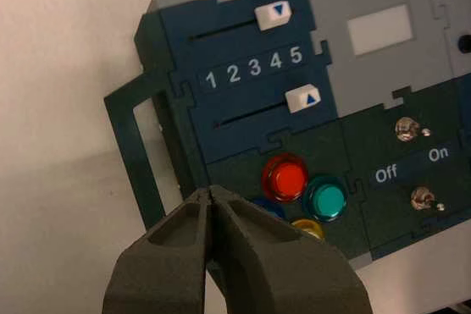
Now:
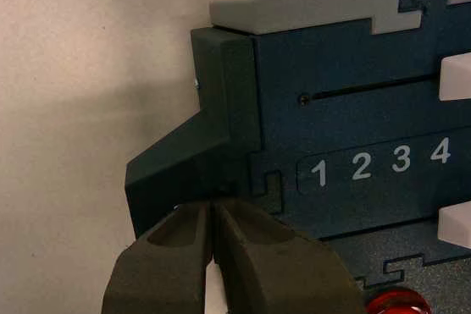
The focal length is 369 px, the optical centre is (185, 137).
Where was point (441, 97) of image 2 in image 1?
[261, 29]
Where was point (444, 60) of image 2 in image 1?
[255, 9]
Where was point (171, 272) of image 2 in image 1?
on the gripper
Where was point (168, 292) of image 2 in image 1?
on the gripper
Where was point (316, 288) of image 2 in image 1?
on the gripper
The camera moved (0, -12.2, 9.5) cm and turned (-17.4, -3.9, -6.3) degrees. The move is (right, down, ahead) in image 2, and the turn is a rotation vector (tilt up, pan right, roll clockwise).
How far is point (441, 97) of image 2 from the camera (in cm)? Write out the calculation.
Match in image 1: (261, 29)
Lens distortion: small
Without the rotation = (261, 29) rotated by (17.4, 3.9, 6.3) degrees = (322, -100)
Disparity in y = -100 - 97 = -197 px
Pixels from centre = -100 - 137 = -237 px
Depth = (focal length × move down - pixels from centre × move ahead) / disparity = (369 × (-12.2) - (-237) × 9.5) / (-197) = (-4501.8 - (-2251.5)) / (-197) = -2250.3 / (-197) = 11.4 cm
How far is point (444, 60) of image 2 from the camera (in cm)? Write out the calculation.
Match in image 1: (255, 9)
Lens distortion: small
Without the rotation = (255, 9) rotated by (17.4, 3.9, 6.3) degrees = (320, -128)
Disparity in y = -128 - 60 = -188 px
Pixels from centre = -128 - 137 = -265 px
Depth = (focal length × move down - pixels from centre × move ahead) / disparity = (369 × (-12.2) - (-265) × 9.5) / (-188) = (-4501.8 - (-2517.5)) / (-188) = -1984.3 / (-188) = 10.6 cm
